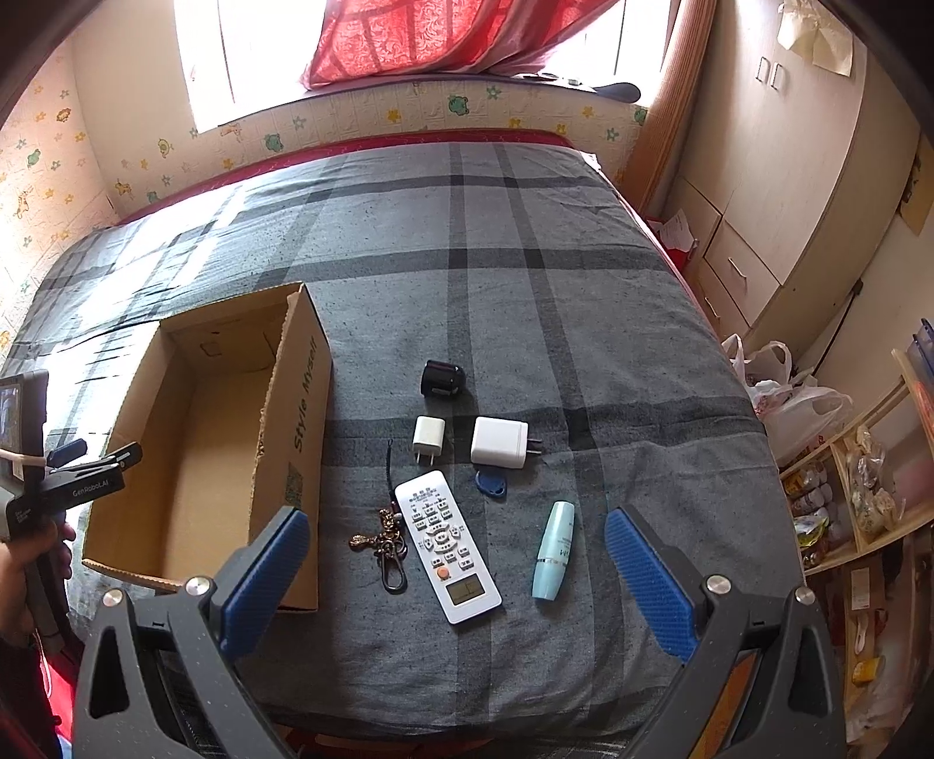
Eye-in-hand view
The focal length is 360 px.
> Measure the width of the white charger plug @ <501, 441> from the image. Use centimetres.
I'd estimate 4.4 centimetres.
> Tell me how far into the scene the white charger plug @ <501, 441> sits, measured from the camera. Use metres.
I'd estimate 0.328 metres.
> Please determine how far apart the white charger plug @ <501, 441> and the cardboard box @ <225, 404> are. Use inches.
About 13.2 inches apart.
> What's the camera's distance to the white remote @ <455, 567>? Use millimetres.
Approximately 275 millimetres.
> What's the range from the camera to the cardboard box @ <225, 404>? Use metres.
Depth: 0.379 metres.
